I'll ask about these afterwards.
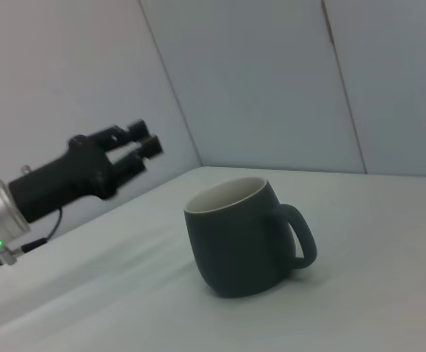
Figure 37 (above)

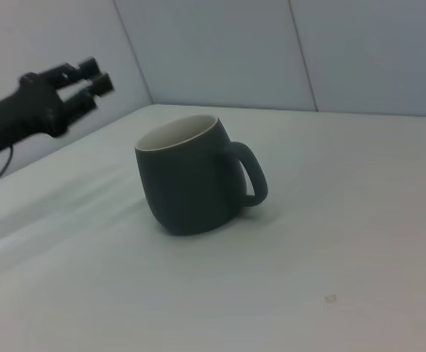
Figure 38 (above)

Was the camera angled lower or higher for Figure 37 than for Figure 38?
Higher.
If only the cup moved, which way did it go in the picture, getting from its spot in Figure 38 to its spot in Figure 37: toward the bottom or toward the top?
Toward the bottom.
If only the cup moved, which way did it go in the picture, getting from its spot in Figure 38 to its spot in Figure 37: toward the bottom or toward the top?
Toward the bottom.
